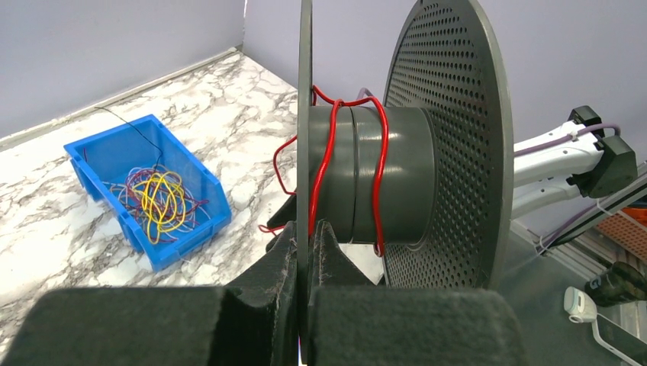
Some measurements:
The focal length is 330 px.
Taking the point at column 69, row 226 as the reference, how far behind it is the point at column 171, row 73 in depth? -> 30.7 centimeters
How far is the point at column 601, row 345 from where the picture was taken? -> 70.5 centimeters
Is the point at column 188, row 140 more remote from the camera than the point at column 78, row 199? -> yes
